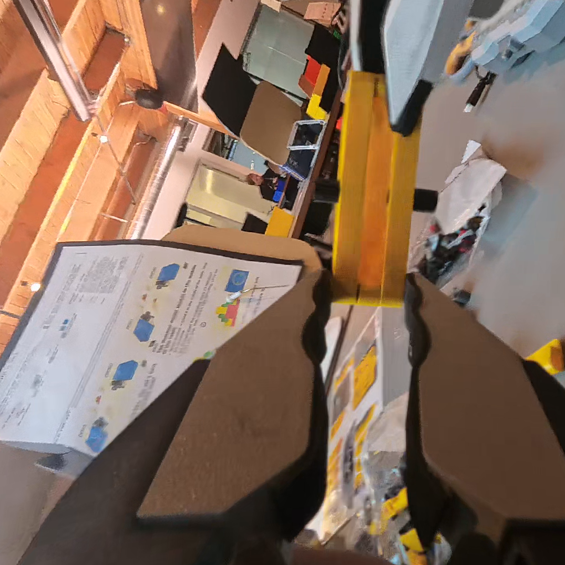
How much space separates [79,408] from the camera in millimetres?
556

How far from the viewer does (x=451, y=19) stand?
0.109m

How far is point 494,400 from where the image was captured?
7.5 cm

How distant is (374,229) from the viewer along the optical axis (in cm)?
13.3

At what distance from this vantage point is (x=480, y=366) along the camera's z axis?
0.084 m

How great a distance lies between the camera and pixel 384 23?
0.120 metres

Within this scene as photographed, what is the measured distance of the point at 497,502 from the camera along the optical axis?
0.187ft
